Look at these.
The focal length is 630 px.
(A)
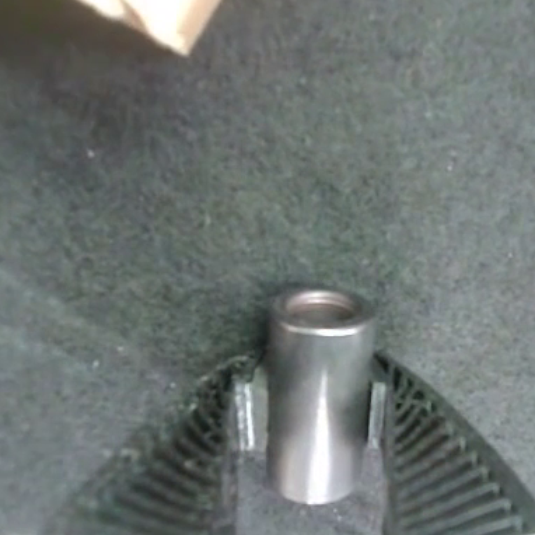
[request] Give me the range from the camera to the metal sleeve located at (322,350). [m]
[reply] 0.108m
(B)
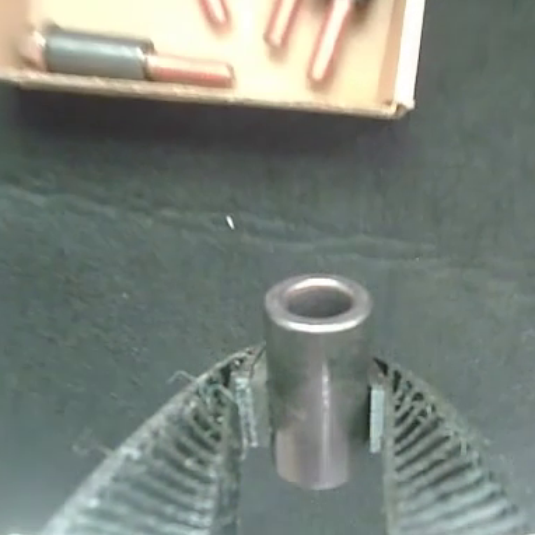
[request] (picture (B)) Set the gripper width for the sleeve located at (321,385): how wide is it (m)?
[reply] 0.019m
